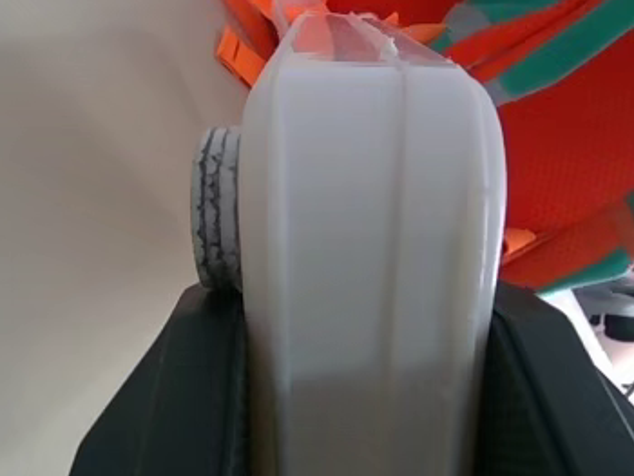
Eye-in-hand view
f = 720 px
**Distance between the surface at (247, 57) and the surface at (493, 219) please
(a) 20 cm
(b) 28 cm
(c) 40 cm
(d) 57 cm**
b

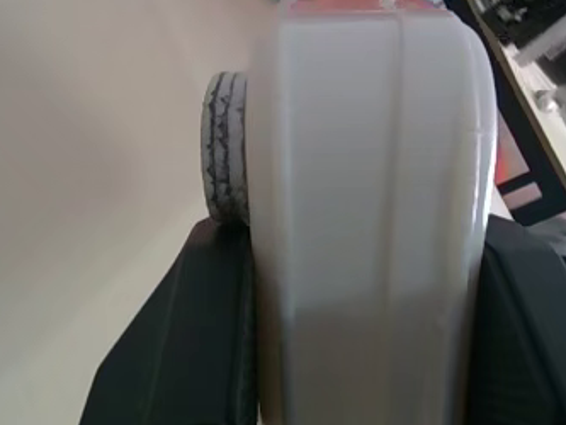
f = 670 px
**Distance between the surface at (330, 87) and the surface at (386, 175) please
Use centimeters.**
1 cm.

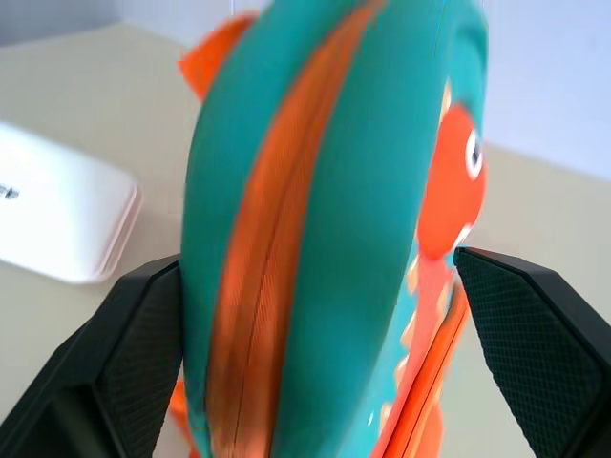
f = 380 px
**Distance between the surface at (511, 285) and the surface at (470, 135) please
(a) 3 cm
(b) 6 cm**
b

